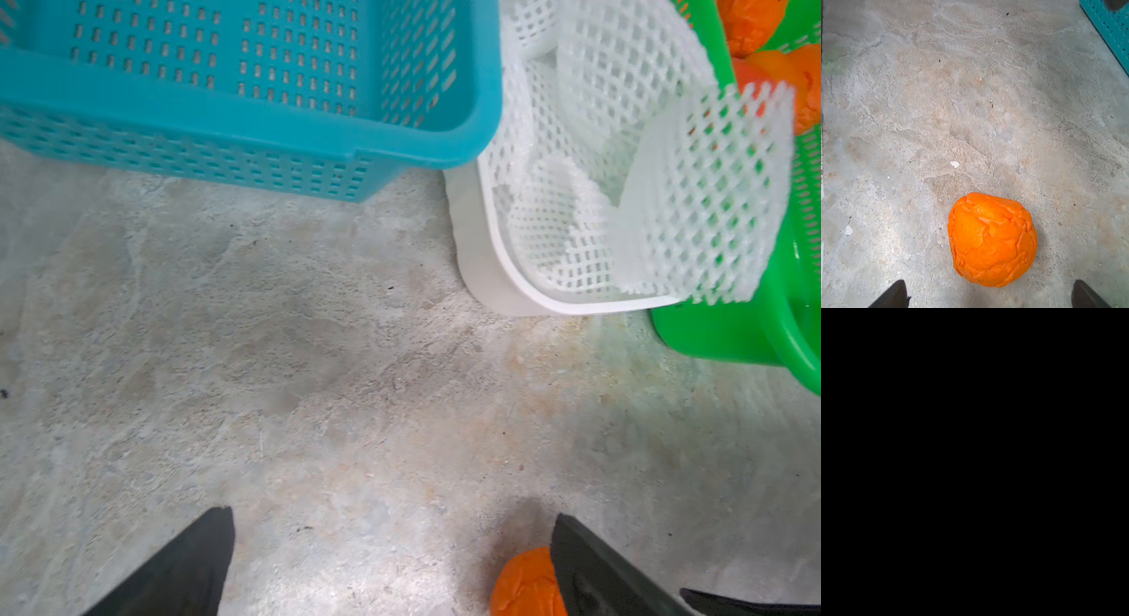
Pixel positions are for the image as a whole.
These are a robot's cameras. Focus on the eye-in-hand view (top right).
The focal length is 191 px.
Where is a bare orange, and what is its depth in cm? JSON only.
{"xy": [992, 239], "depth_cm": 11.6}
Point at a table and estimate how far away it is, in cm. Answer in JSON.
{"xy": [987, 102], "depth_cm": 23.3}
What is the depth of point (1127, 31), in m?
0.236
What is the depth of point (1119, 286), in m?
0.169
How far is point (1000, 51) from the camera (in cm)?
26.5
